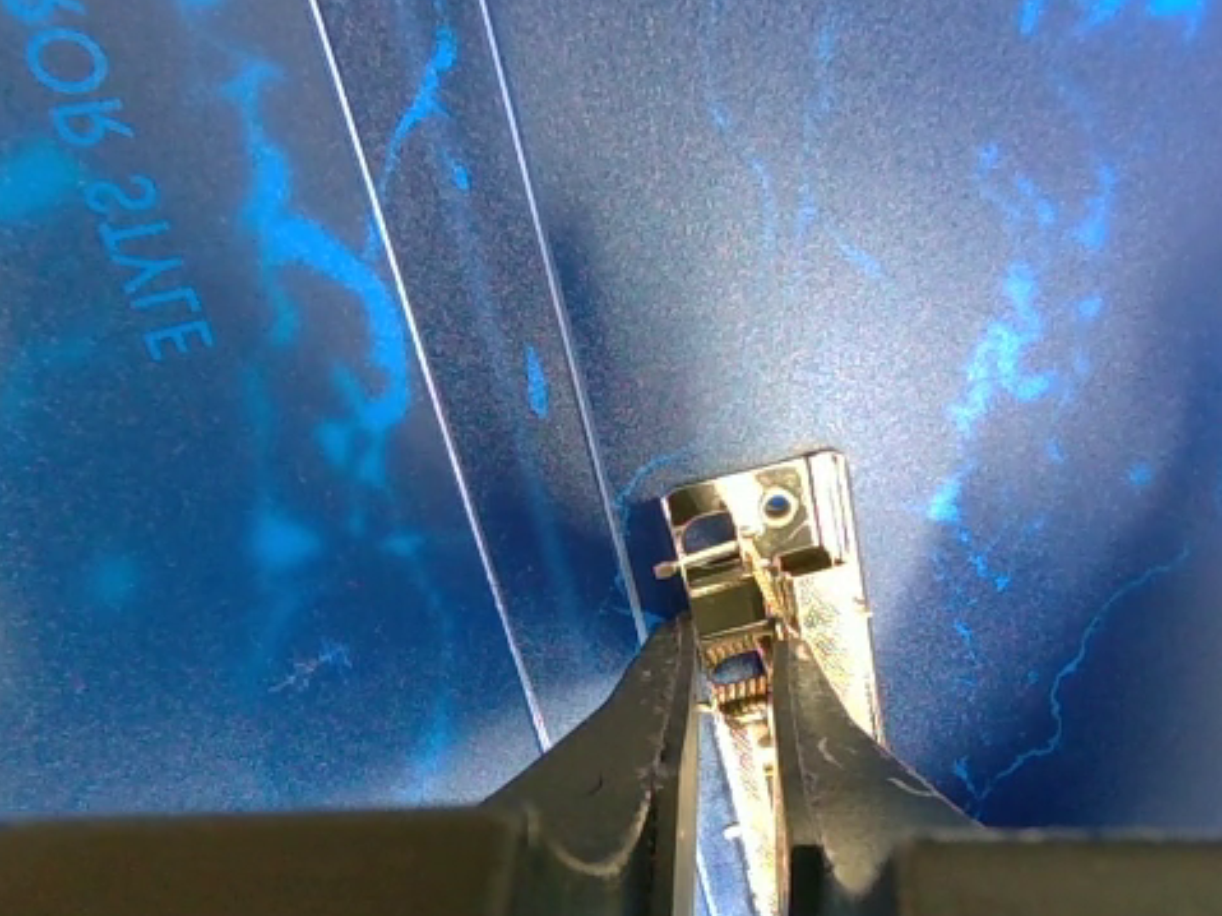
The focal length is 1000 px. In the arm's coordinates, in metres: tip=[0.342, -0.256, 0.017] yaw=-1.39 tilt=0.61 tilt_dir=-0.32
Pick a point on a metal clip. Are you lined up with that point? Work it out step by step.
Metal clip: pixel (766, 552)
Going straight down, the gripper lands at: (740, 658)
Gap right in the picture ≈ 0.005 m
Gap up in the picture ≈ 0.016 m
Picture right, in the arm's axes = (cos(yaw), sin(yaw)) = (cos(-1.39), sin(-1.39)) = (0.180, -0.984)
Picture up, in the arm's axes = (-sin(yaw), cos(yaw)) = (0.984, 0.180)
Move = gap right · picture right + gap up · picture up = 0.005 · (0.180, -0.984) + 0.016 · (0.984, 0.180) = (0.017, -0.002) m
Target = tip + move = (0.342, -0.256) + (0.017, -0.002) = (0.359, -0.258) m
Length of the move = √(0.017² + (-0.002)²) = 0.017 m
Lined up (within 0.02 m)? 0.017 < 0.02, so yes
